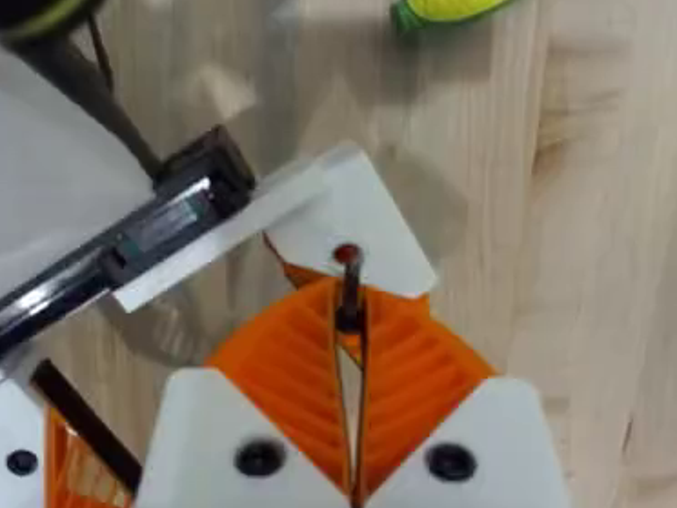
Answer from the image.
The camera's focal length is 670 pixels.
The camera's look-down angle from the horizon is 73°.
